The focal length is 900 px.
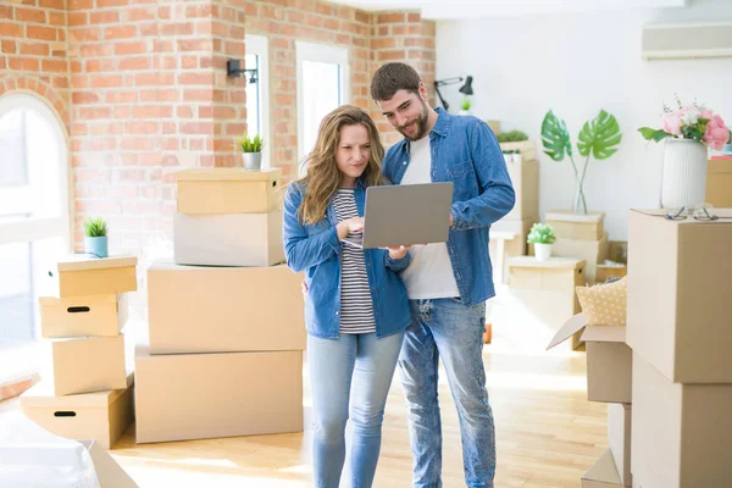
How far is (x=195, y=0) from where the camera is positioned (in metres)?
4.55

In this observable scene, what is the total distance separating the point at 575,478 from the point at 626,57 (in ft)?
11.7

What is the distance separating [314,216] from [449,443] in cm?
167

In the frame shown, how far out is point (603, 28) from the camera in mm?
6203

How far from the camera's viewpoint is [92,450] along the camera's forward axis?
2.31 metres

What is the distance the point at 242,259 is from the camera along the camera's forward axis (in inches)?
156

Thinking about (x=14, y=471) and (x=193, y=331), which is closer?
(x=14, y=471)

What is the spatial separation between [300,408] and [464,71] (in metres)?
3.39

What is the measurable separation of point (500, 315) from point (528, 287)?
256mm

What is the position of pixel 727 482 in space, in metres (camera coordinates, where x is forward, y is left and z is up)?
(2.02, -0.81, -0.53)

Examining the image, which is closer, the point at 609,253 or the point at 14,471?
the point at 14,471

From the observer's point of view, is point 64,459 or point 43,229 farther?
point 43,229

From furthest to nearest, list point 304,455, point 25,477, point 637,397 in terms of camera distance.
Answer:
point 304,455
point 637,397
point 25,477

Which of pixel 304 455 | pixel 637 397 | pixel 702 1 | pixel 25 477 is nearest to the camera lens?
pixel 25 477

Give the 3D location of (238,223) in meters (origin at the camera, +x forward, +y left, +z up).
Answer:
(3.93, 0.55, 0.09)

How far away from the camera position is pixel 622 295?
8.81ft

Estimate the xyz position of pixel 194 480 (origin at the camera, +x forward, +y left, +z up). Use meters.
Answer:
(3.52, 0.67, -0.92)

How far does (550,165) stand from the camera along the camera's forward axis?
21.3 ft

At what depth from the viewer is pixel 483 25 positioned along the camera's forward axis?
6.54 m

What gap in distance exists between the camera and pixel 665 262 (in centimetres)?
202

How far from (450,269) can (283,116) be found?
3.15 metres

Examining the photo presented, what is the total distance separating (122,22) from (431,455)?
9.82 feet

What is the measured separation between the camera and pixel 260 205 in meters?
3.91
